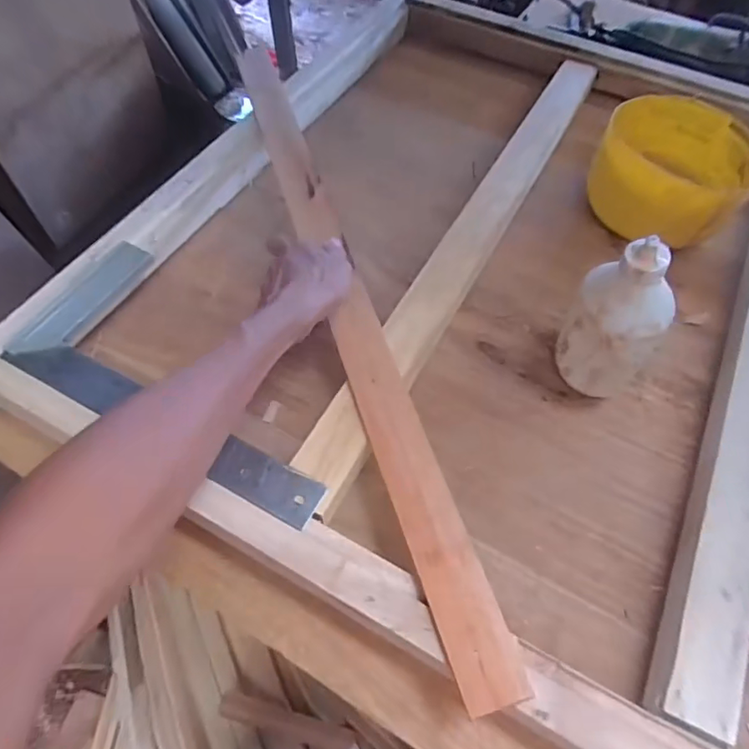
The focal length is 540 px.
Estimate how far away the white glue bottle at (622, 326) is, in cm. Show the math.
Edges: (661, 240), (577, 392)
True size ≈ 14.5 cm
Size in the image = √((661 - 577)² + (392 - 240)²) = 174 px
Distance = focal length × true size / size in the image = 540 × 14.5 / 174 = 45.0 cm
